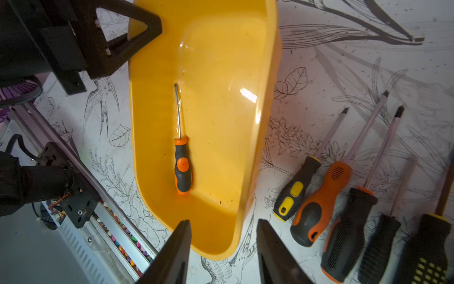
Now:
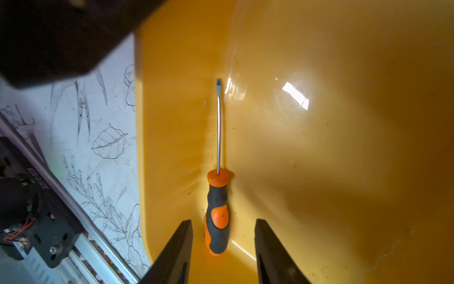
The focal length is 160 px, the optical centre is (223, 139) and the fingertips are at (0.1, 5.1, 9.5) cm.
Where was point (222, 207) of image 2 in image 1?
[183, 158]
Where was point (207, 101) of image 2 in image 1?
[171, 97]
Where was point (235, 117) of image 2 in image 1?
[187, 103]
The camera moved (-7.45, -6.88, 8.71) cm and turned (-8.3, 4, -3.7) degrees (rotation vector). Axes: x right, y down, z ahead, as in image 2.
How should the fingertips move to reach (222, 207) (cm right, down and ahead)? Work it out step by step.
Same point in image 1: (183, 158)
Lens distortion: small
With the camera's turn undone = (183, 158) rotated by (8.3, -4, 3.7) degrees = (171, 132)
Disparity in y = 132 − 207 = -75 px
Pixels from centre = 132 − 139 = -7 px
Depth = (focal length × move down − pixels from centre × move ahead) ÷ disparity = (160 × (-6.88) − (-7) × 8.71) ÷ (-75) = (-1100.8 − (-60.97)) ÷ (-75) = -1039.83 ÷ (-75) = 13.9 cm
Right of the camera ≈ 0.0 cm
Down from the camera ≈ 5.6 cm
From the fingertips = (right, down, depth) − fingertips = (0.0, 5.6, 13.9) − (0.1, 5.1, 9.5) = (-0.1, 0.5, 4.4) cm
Is that point where the fingertips would close? no
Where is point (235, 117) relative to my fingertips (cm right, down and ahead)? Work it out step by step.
Same point in image 1: (187, 103)
Lens distortion: small
With the camera's turn undone = (187, 103) rotated by (8.3, -4, 3.7) degrees = (176, 74)
Disparity in x = 176 − 235 = -59 px
Pixels from centre = 176 − 223 = -47 px
Depth = (focal length × move right − pixels from centre × move ahead) ÷ disparity = (160 × (-7.45) − (-47) × 8.71) ÷ (-59) = (-1192 − (-409.37)) ÷ (-59) = -782.63 ÷ (-59) = 13.3 cm
Right of the camera = (x − centre x) × depth ÷ focal length = (235 − 223) × 13.3 ÷ 160 = 1.0 cm
Down from the camera = (y − centre y) × depth ÷ focal length = (117 − 139) × 13.3 ÷ 160 = -1.8 cm
From the fingertips = (right, down, depth) − fingertips = (1.0, -1.8, 13.3) − (0.1, 5.1, 9.5) = (0.9, -6.9, 3.8) cm
Is that point where the fingertips would close? no
